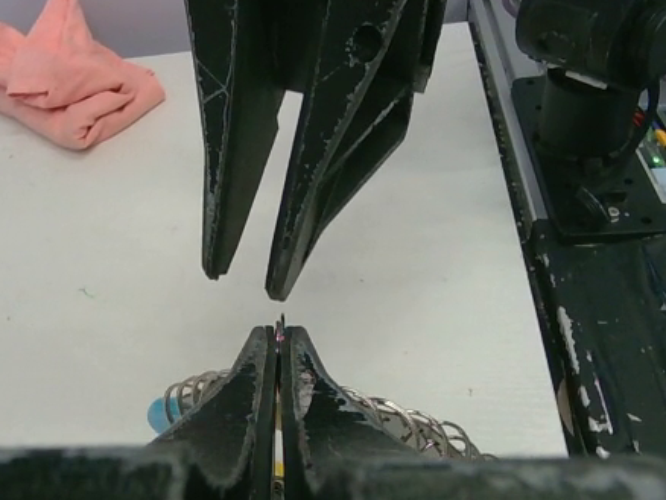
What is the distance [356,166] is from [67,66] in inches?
17.89

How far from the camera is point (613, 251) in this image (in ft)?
1.286

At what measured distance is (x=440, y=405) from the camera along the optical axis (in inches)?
12.99

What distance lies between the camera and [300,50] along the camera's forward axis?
0.190m

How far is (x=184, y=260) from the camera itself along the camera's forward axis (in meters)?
0.432

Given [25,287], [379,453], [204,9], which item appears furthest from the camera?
[25,287]

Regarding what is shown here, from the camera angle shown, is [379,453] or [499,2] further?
[499,2]

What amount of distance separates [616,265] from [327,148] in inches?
11.29

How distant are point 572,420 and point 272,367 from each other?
25.4cm

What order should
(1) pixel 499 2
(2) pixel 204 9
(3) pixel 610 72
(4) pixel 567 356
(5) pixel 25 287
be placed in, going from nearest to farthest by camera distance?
(2) pixel 204 9, (4) pixel 567 356, (3) pixel 610 72, (5) pixel 25 287, (1) pixel 499 2

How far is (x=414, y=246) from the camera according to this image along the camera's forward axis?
1.371 ft

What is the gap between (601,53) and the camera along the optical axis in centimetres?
35.8

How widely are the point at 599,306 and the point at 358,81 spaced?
271mm

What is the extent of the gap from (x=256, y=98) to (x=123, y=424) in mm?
241

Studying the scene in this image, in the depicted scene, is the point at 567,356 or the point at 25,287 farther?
the point at 25,287

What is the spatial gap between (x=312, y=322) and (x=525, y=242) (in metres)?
0.158

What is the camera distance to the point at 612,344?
0.345 m

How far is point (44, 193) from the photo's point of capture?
0.511m

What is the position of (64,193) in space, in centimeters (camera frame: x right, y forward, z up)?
(-23.7, 50.8, 5.0)

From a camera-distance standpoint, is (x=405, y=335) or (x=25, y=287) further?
(x=25, y=287)

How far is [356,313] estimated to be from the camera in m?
0.381

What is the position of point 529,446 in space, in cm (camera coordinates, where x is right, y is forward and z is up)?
(10.1, 30.9, -10.1)

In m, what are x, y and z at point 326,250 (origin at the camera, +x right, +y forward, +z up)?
(-0.006, 0.424, 0.000)
